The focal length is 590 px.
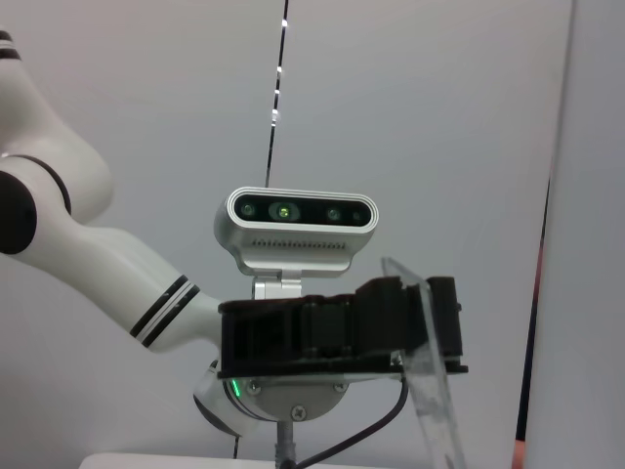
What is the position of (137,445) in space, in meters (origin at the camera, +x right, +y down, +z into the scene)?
(-0.245, 0.282, 0.805)

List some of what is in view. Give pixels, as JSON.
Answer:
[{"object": "clear ruler", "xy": [430, 392]}]

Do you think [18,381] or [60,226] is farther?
[18,381]

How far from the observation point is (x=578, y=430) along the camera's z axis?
29.84 inches

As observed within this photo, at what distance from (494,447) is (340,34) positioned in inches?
24.95

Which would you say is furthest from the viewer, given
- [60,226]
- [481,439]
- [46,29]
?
[481,439]

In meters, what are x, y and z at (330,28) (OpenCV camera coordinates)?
(0.016, -0.284, 0.816)

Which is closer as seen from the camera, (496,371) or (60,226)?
(60,226)

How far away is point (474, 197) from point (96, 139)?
0.525 m

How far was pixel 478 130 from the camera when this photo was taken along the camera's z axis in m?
0.848

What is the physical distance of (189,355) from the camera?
2.677ft

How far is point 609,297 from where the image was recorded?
2.352 feet

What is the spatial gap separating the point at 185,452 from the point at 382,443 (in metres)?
0.279

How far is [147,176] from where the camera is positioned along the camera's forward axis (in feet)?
2.606

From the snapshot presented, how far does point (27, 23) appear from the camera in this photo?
0.766 meters

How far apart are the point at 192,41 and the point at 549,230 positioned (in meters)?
0.564

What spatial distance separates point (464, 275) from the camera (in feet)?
2.811

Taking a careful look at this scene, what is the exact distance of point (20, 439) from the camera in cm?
77.3
